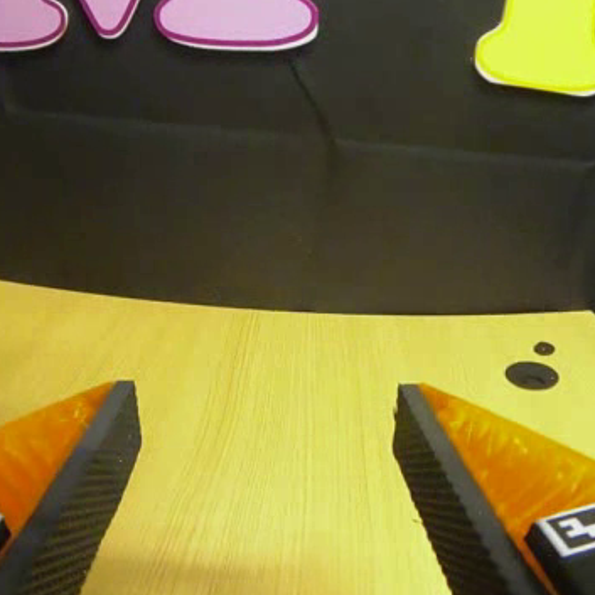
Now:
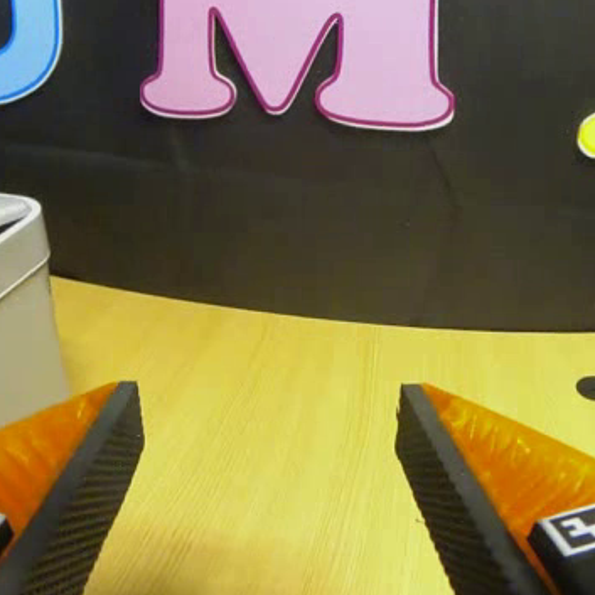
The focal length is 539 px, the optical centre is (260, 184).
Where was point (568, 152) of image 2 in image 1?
[465, 76]
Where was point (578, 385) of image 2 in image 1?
[509, 372]
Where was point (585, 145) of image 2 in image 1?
[484, 67]
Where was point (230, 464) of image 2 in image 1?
hidden
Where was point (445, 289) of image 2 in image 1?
[330, 258]
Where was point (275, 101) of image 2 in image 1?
[110, 23]
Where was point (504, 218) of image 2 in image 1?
[394, 163]
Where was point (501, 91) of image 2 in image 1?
[377, 5]
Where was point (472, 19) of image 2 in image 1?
out of view
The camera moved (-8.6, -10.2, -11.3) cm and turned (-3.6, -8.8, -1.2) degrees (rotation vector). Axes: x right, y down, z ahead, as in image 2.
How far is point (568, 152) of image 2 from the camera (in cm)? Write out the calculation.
Same point in image 1: (465, 76)
Lens distortion: too large to triangulate
Estimated depth ≈ 57.4 cm
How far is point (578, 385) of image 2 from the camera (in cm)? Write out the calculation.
Same point in image 1: (509, 372)
Lens distortion: too large to triangulate
Estimated depth ≈ 58.2 cm
